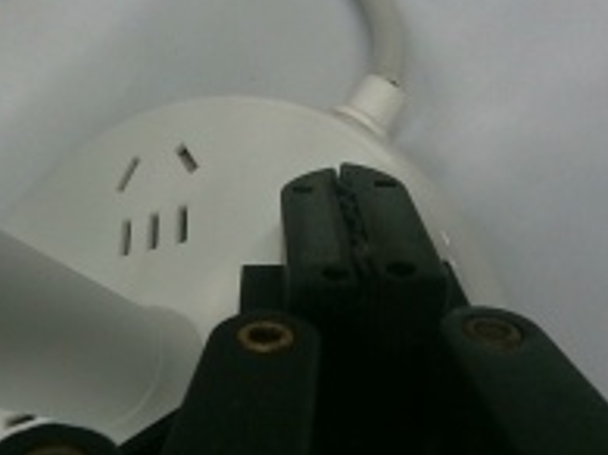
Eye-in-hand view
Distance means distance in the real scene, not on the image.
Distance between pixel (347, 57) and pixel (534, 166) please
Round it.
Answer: 2 in
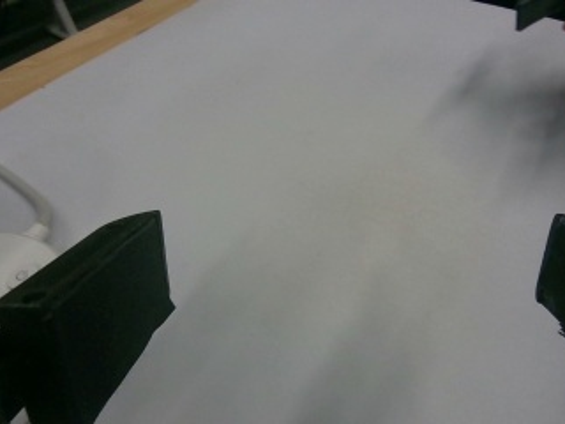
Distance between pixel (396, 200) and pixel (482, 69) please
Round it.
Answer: 8 in
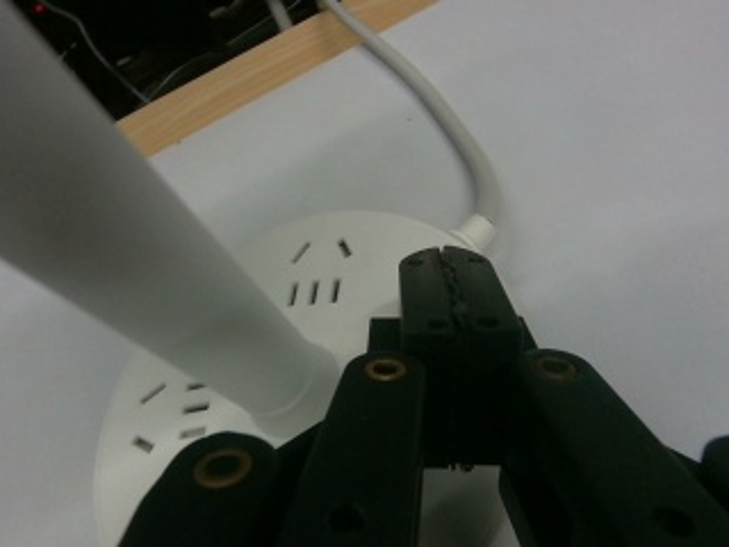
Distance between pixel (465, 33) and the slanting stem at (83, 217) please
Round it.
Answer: 9 in
